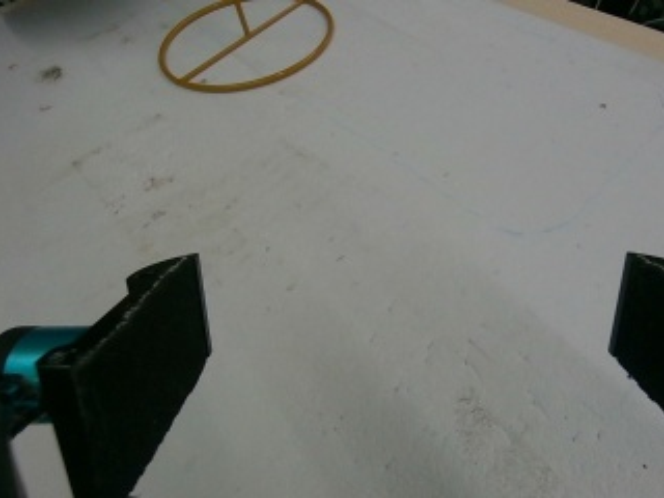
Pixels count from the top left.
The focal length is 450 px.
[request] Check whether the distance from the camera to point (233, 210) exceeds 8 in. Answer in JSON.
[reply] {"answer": true}
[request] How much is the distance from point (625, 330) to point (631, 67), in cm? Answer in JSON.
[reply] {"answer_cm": 30.2}
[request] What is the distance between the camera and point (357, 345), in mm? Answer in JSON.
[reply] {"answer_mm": 219}
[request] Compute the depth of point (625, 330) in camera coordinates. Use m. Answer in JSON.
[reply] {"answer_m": 0.087}
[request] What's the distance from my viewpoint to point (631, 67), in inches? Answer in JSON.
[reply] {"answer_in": 12.0}
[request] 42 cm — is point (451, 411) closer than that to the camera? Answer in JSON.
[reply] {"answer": true}
